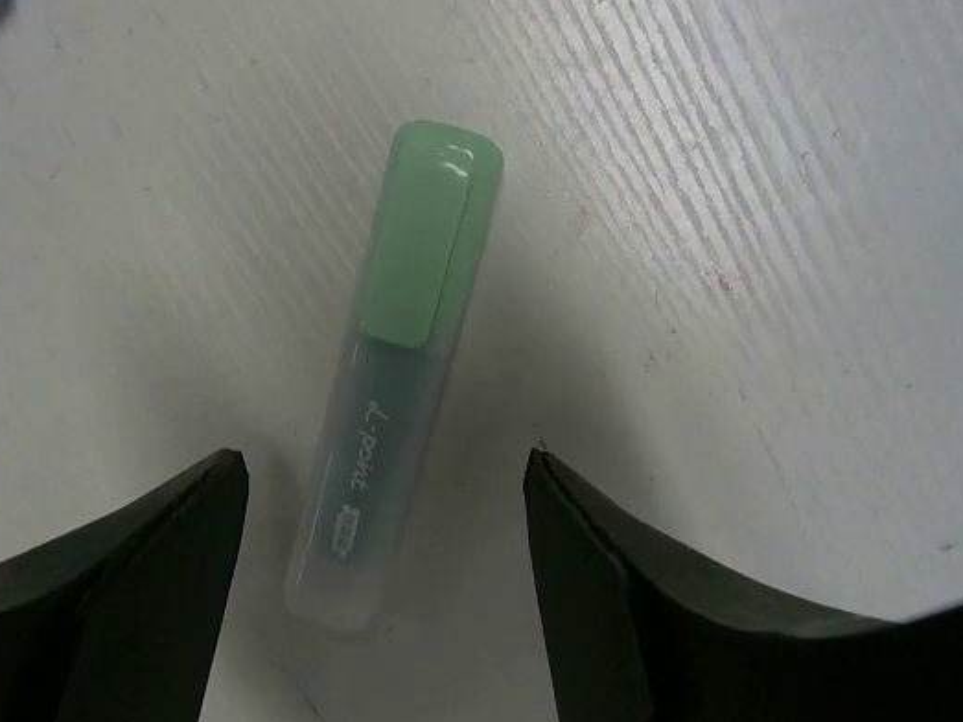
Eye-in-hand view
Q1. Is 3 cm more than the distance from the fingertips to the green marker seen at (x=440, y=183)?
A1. No

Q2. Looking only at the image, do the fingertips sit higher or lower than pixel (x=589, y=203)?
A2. Lower

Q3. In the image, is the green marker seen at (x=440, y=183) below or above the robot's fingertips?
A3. Above

